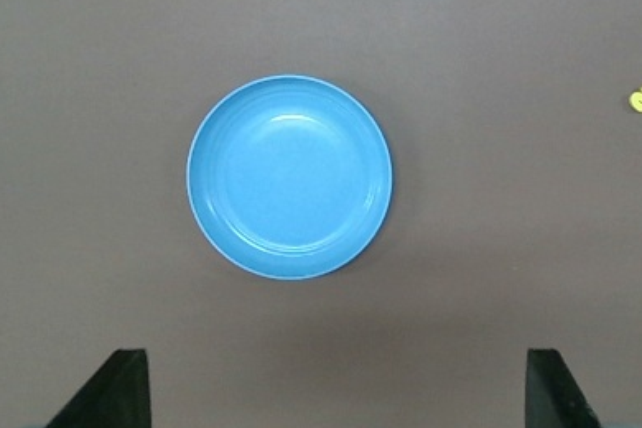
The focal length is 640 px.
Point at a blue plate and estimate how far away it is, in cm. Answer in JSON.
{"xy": [288, 175], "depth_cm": 63.0}
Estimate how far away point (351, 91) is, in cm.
63.3
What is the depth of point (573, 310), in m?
0.640
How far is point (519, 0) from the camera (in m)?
0.627
